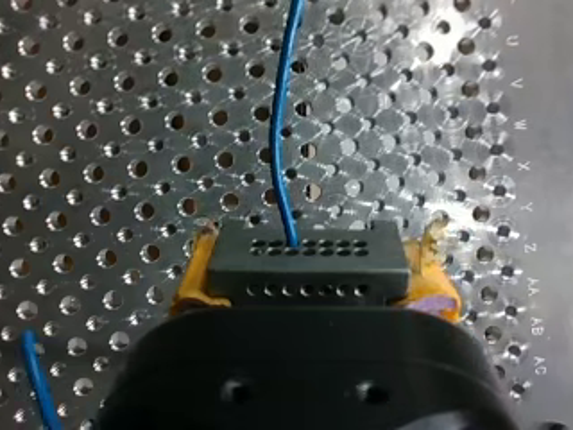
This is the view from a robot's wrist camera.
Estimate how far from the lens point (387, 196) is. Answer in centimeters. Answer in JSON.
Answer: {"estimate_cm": 25.9}
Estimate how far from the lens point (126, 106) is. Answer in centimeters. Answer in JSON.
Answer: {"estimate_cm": 25.7}
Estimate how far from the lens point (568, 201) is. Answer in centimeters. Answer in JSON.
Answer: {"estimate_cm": 27.5}
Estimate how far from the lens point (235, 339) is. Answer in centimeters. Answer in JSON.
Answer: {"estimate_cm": 8.2}
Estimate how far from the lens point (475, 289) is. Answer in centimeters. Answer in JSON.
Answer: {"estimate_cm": 27.6}
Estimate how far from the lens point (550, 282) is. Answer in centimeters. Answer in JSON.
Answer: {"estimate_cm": 27.7}
